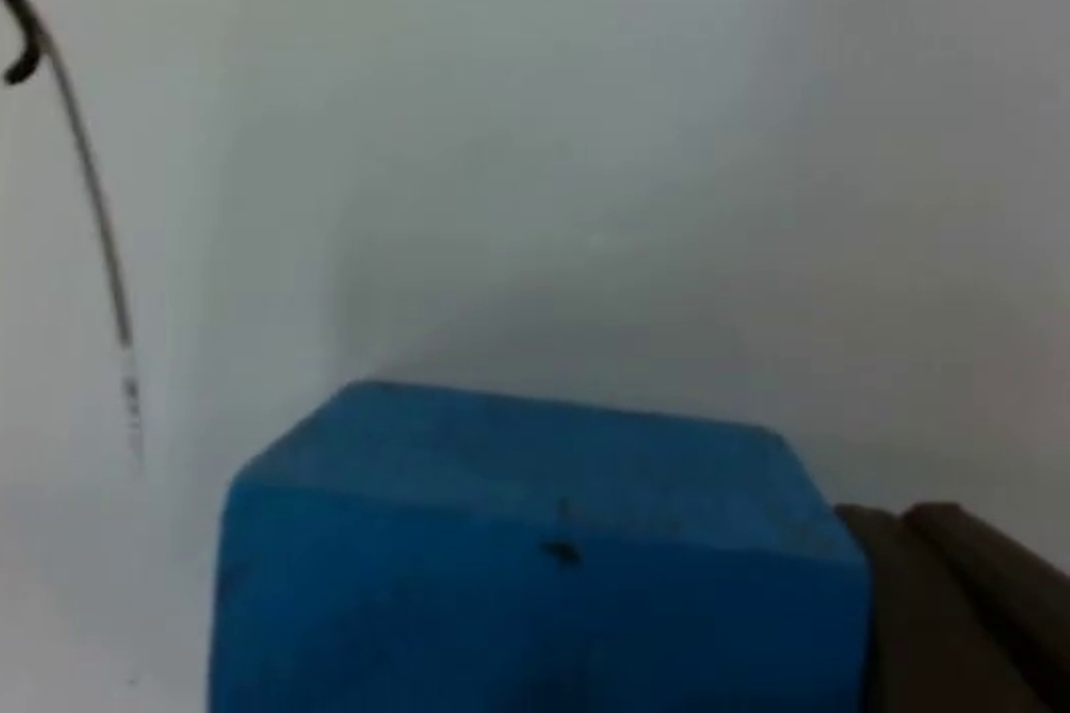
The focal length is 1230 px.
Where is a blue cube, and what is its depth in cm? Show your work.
Pixel: (536, 562)
Edges: (219, 547), (857, 547)
Size in the image = 857 - 219 = 638 px
Actual size ≈ 5.1 cm
Depth = focal length × actual size / size in the image = 1230 × 5.1 / 638 = 9.8 cm
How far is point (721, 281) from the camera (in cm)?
14.3
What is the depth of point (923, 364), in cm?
14.0
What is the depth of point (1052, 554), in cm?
13.9
